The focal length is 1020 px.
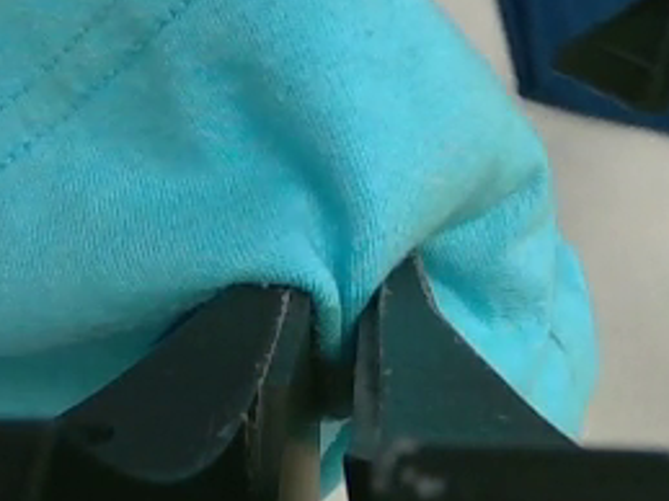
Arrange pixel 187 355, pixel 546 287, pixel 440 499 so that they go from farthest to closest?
1. pixel 546 287
2. pixel 187 355
3. pixel 440 499

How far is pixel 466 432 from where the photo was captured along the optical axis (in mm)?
76

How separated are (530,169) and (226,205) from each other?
46mm

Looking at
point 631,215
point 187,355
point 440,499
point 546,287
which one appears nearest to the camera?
point 440,499

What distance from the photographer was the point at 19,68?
4.83 inches

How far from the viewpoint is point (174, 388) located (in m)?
0.087

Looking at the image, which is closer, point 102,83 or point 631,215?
point 102,83

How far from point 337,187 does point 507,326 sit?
41 millimetres

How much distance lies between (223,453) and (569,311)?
0.327ft

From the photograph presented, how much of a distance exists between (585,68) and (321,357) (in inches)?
18.45

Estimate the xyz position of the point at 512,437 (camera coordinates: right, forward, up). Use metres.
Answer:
(0.013, 0.074, -0.013)

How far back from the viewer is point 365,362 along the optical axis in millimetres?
96

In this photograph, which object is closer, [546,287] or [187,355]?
[187,355]

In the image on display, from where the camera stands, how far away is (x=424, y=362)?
92 millimetres

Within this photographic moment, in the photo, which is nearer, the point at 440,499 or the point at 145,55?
the point at 440,499

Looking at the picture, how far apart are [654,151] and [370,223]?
2.767 ft

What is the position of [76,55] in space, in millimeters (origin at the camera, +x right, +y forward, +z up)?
(-31, 121, 23)

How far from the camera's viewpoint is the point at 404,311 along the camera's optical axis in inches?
4.19

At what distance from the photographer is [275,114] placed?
11.8 centimetres

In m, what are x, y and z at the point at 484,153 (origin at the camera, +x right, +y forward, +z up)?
(0.019, 0.129, 0.012)

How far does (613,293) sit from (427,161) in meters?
0.721

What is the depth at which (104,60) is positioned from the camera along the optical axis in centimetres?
12.1

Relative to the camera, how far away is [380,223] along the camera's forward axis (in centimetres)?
11.6
